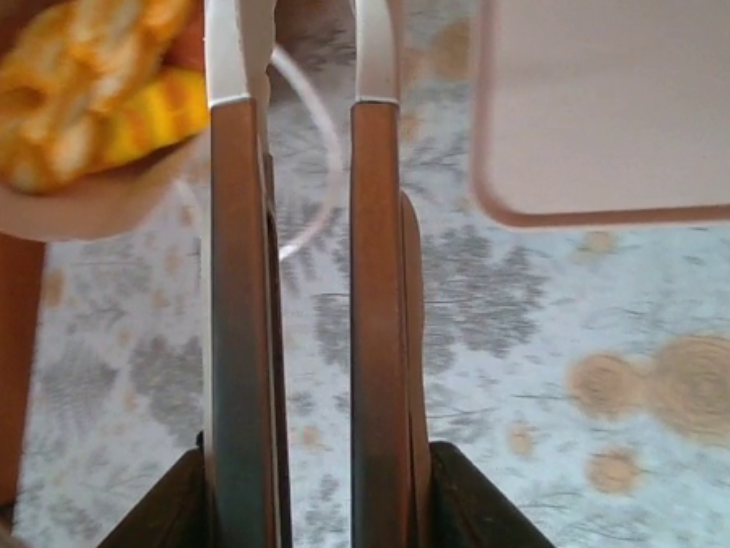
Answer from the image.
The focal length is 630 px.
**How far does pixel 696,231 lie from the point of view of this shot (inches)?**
11.4 inches.

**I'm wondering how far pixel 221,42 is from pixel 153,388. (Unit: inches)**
19.0 inches.

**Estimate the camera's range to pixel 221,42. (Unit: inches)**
3.6 inches.

